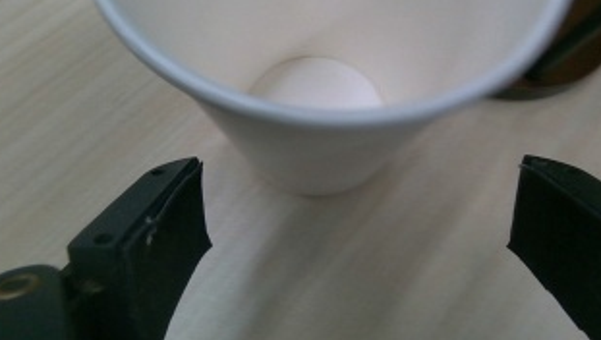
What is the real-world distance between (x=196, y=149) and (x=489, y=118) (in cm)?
12.4

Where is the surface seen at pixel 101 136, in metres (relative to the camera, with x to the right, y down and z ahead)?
(-0.080, -0.014, 0.172)

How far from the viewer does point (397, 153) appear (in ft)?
0.559

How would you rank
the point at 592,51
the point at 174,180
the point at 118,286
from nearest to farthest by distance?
the point at 118,286
the point at 174,180
the point at 592,51

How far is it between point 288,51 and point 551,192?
12.7 cm

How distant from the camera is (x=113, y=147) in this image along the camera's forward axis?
171 mm

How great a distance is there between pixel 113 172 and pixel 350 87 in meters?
0.102

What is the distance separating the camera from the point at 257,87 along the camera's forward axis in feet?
0.583

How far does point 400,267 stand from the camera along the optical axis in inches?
6.24

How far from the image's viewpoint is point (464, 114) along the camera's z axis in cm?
17.5

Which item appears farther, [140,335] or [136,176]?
[136,176]

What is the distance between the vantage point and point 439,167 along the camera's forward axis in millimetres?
169

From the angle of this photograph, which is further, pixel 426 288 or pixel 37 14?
pixel 37 14

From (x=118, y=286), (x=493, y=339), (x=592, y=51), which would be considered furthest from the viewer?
(x=592, y=51)

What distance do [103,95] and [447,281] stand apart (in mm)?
157

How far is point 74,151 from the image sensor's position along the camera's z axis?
171mm

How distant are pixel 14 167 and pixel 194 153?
2.75 inches

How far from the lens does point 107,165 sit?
0.555 ft

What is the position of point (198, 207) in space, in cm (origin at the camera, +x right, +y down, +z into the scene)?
(-2.4, 0.9, 10.0)

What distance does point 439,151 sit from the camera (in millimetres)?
171

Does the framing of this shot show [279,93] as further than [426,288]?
Yes

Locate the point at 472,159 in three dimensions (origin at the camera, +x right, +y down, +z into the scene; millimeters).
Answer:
(71, -4, 170)

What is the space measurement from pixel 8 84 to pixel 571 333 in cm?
24.3
